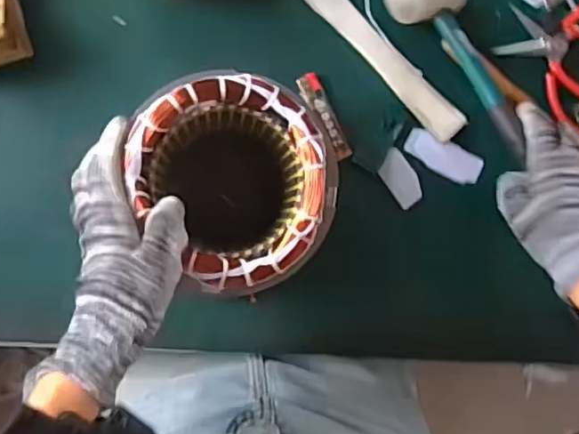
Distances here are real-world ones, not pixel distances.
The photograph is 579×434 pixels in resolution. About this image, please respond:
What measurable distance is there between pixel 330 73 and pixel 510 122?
176mm

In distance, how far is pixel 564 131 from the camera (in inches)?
19.69

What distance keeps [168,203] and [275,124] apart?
95 mm

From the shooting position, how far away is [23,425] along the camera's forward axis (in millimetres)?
323

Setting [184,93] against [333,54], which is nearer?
[184,93]

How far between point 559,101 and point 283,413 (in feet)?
1.302

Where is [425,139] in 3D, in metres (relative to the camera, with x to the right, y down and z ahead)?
(0.135, -0.077, 0.585)

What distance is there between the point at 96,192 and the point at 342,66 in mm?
293

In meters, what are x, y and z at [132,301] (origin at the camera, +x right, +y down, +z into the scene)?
(-0.091, 0.048, 0.351)

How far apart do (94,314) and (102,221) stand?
0.057m

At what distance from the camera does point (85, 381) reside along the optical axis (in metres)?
0.334

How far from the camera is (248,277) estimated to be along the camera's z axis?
0.394m

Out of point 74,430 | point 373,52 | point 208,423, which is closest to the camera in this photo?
point 74,430

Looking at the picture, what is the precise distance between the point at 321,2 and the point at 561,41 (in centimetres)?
24.1

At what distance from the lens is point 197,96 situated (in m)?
0.390

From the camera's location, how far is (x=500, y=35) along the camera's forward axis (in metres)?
0.596

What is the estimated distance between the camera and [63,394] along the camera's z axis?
13.06 inches

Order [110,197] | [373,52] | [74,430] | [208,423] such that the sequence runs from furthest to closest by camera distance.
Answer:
[373,52] → [208,423] → [110,197] → [74,430]

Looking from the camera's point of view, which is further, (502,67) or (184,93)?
(502,67)

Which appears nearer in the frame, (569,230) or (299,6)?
(569,230)

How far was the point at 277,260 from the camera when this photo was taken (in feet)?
1.293

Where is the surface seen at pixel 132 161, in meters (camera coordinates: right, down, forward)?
(-0.102, -0.036, 0.385)

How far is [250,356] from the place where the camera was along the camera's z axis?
23.24 inches
